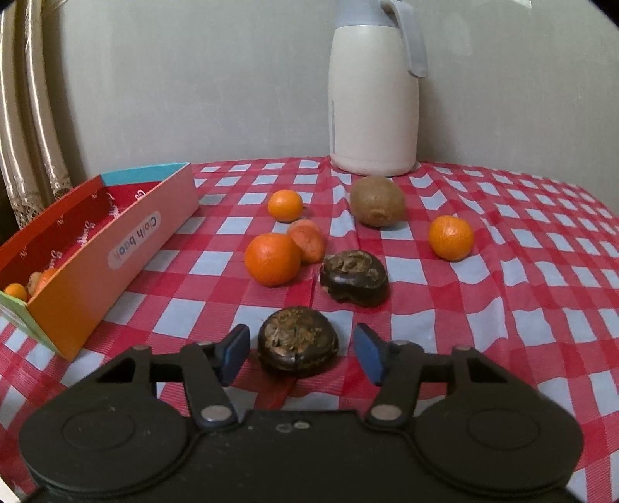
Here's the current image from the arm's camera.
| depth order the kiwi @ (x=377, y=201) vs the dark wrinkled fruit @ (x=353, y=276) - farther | kiwi |
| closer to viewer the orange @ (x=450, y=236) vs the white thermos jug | orange |
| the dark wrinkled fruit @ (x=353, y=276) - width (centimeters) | 4.3 |
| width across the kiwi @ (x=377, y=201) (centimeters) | 5.0 |
